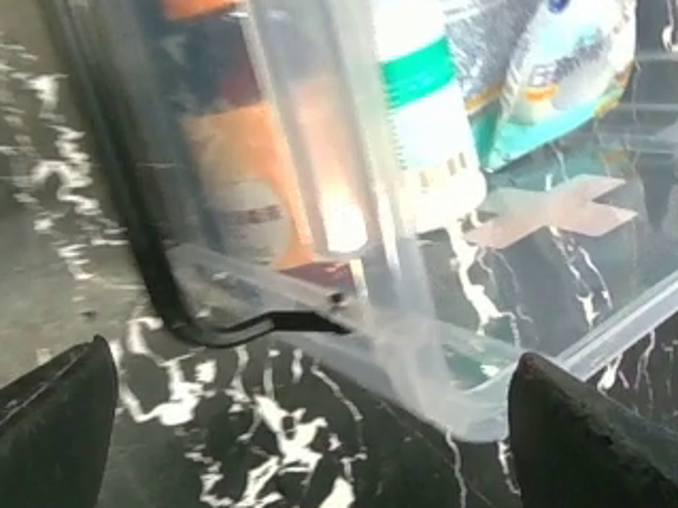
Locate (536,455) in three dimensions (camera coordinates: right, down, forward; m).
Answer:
(0.030, 0.031, 0.127)

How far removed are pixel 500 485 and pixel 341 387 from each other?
0.355ft

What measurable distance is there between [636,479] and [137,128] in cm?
19.1

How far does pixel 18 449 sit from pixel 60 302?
143 millimetres

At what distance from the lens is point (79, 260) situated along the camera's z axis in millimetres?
240

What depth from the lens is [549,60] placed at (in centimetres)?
27.7

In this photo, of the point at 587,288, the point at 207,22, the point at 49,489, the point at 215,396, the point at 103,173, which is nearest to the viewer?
the point at 49,489

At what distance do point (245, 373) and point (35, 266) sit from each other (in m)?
0.081

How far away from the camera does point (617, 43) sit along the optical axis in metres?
0.302

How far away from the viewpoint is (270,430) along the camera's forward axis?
11.43 inches

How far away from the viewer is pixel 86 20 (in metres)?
0.231

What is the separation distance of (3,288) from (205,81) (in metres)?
0.080

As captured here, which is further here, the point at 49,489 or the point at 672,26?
the point at 672,26

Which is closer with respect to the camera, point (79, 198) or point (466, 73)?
point (79, 198)

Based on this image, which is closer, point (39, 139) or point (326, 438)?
point (39, 139)

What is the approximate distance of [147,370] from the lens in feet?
0.851

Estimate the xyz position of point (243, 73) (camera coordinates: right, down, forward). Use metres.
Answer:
(-0.025, -0.046, 0.214)

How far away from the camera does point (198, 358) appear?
0.269 meters

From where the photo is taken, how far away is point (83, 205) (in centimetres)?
23.9

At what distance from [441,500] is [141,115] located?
0.203 m

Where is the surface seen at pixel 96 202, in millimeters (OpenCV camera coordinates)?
(-71, -15, 241)

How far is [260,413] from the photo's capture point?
28.7 cm

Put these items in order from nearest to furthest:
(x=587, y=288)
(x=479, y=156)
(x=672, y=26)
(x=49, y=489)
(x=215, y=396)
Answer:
(x=49, y=489), (x=215, y=396), (x=479, y=156), (x=587, y=288), (x=672, y=26)
